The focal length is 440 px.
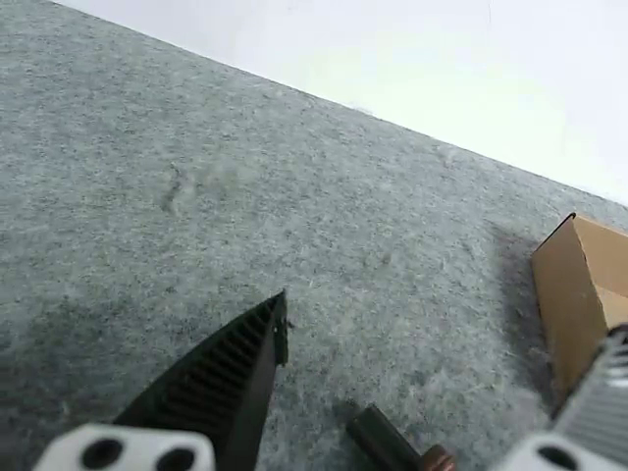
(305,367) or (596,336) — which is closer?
(305,367)

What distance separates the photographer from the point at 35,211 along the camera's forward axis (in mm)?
239

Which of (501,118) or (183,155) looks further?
(501,118)

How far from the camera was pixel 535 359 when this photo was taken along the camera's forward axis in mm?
274

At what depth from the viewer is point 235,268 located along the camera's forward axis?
253 millimetres

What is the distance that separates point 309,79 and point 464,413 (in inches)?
12.74

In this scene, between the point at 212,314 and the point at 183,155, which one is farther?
the point at 183,155

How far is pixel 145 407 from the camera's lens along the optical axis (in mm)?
84

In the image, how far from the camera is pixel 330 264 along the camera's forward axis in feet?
0.912

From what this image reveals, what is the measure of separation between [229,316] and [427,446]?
4.55 inches

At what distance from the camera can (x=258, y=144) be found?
0.348 metres

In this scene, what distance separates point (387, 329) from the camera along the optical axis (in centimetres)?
25.5

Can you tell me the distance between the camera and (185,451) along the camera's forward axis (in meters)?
0.071

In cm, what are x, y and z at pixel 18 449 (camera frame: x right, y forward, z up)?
(-10.9, 16.2, -7.9)

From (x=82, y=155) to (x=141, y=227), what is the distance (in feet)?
0.234

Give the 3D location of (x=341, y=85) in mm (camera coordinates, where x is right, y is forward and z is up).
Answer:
(27, 428, 146)

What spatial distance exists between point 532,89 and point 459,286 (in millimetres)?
226

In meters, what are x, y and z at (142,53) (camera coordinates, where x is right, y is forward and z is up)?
(-0.150, 0.391, 0.161)

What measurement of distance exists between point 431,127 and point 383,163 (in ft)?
0.310

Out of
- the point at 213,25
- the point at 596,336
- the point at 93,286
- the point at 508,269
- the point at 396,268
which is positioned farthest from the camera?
the point at 213,25

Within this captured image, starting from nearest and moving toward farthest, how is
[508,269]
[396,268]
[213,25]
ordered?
[396,268] → [508,269] → [213,25]

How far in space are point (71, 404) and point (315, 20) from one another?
0.350 m

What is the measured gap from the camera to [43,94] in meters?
0.311
